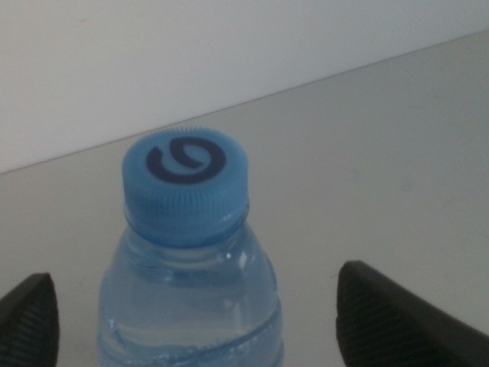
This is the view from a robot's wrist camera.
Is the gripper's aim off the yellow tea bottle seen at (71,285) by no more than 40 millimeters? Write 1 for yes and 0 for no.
not in view
Point to a blue cap, then give the depth in millimetres.
(186,184), 359 millimeters
